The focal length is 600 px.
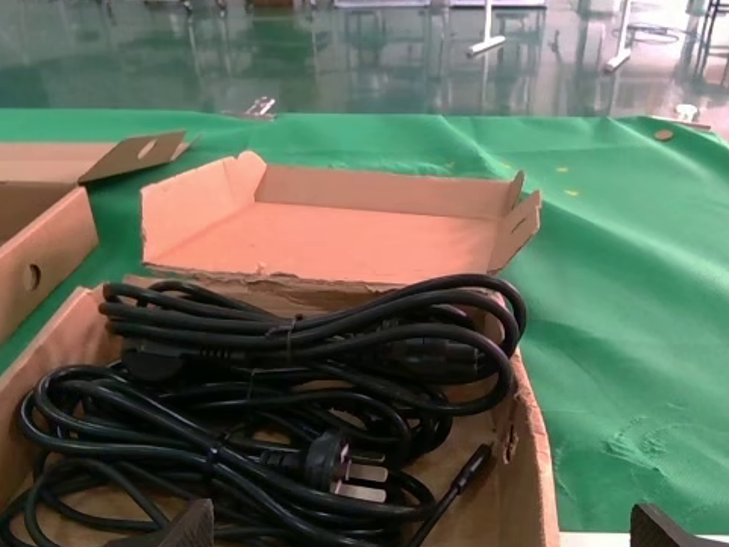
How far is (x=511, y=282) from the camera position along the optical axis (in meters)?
0.412

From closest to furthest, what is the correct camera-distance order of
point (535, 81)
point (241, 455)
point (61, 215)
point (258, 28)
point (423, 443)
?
point (241, 455), point (423, 443), point (61, 215), point (535, 81), point (258, 28)

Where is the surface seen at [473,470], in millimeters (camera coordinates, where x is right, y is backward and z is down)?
(52, -278, 93)

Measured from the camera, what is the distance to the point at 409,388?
29.4cm

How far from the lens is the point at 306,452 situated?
0.262 meters

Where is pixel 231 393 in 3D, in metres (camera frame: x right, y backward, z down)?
(-0.067, -0.305, 0.061)

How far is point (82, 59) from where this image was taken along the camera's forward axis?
3.347 meters

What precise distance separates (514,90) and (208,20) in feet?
7.575

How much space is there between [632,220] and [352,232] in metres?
0.229

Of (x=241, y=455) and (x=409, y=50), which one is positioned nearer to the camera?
(x=241, y=455)

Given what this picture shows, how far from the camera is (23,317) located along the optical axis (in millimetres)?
405

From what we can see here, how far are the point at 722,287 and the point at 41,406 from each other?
1.356ft

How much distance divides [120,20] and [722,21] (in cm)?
378.3

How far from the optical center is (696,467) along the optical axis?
27.5 cm

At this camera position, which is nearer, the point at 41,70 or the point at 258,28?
the point at 41,70

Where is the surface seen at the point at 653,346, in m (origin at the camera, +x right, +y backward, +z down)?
(0.175, -0.348, 0.044)

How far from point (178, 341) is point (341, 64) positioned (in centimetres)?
295.5

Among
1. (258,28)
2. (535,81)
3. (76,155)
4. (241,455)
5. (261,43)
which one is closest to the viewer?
(241,455)

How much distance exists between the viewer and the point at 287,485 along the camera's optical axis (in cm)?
24.6

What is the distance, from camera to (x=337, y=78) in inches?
112.85

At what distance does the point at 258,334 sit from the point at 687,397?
23.2 cm

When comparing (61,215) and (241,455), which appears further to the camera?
(61,215)

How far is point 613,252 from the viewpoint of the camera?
0.434 metres
